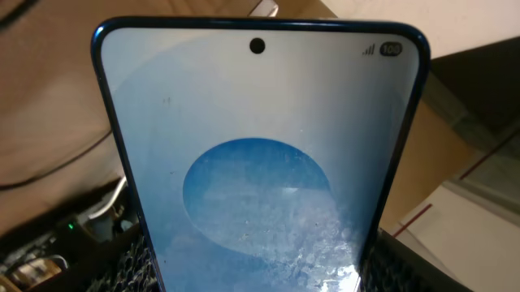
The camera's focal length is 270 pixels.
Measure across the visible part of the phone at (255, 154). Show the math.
Physical span ≈ 7.3 cm
Edge pixels: (119, 153), (399, 157)
Apparent span = √((399 - 119)² + (157 - 153)²) = 280 px
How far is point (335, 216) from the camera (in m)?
0.08
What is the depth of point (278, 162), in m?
0.07
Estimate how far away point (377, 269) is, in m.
0.08
